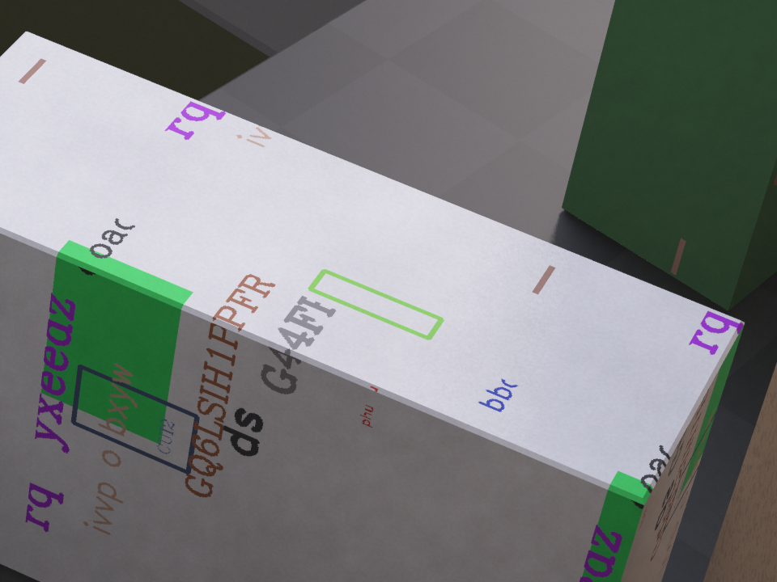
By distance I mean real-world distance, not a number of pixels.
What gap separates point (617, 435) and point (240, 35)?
1473 mm

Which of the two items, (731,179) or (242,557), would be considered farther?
(731,179)

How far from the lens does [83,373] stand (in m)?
0.592

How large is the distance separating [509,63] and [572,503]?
270 mm

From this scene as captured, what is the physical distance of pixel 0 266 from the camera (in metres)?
0.584

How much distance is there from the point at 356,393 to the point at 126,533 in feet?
0.251

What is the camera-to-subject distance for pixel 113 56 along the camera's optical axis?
82.94 inches

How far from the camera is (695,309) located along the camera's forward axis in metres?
0.594

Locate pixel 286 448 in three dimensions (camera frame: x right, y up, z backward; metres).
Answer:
(-0.020, -0.031, -0.580)

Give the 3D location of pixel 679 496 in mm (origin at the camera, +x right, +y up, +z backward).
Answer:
(61, -43, -608)

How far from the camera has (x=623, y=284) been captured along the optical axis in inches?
23.49

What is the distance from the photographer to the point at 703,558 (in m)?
0.674

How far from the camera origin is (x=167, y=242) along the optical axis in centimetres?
58.3

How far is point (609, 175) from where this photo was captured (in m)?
0.746

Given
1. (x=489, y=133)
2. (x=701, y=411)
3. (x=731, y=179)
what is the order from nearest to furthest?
(x=701, y=411) → (x=731, y=179) → (x=489, y=133)

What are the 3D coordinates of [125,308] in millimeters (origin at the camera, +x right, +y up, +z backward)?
(-52, -3, -577)

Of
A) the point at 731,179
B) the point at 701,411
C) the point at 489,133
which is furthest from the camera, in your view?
the point at 489,133

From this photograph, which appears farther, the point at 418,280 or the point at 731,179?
the point at 731,179

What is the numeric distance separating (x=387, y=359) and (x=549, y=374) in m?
0.032

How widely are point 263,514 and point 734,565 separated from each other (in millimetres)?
104

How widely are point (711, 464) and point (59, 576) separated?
164 mm

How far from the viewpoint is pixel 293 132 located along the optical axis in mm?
768
